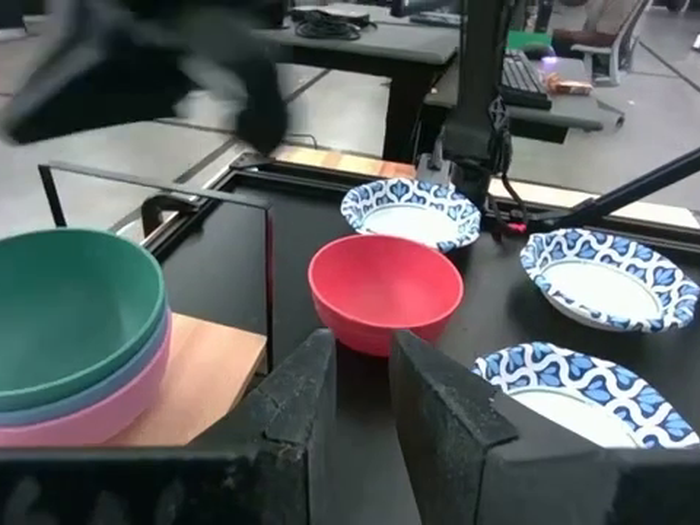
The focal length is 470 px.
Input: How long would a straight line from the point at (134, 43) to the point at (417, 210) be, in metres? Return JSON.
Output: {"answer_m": 0.545}
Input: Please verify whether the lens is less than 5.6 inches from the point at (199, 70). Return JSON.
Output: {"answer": false}
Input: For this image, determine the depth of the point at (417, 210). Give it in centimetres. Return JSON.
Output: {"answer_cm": 70.6}
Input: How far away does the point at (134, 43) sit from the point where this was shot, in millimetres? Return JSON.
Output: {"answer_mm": 195}
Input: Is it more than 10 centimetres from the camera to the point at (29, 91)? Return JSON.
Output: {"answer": true}
